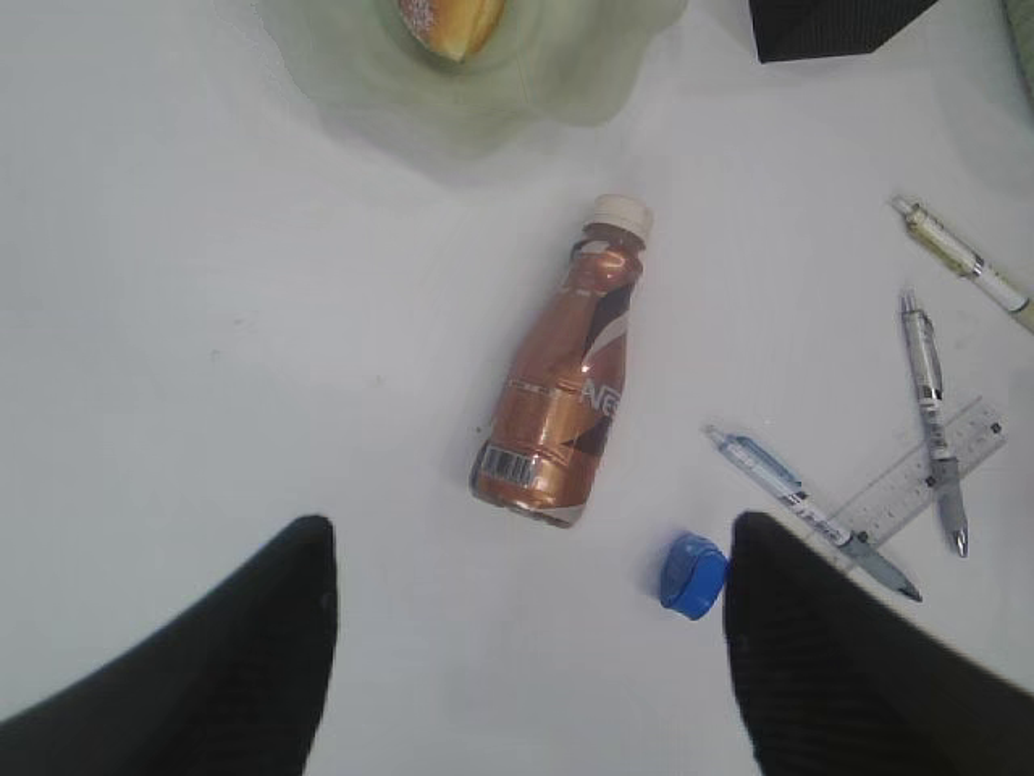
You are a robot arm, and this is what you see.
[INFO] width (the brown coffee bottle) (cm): 5.2
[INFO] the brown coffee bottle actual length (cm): 16.2
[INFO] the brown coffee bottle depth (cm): 36.4
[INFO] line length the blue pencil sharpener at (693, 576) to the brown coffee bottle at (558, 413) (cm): 10.8
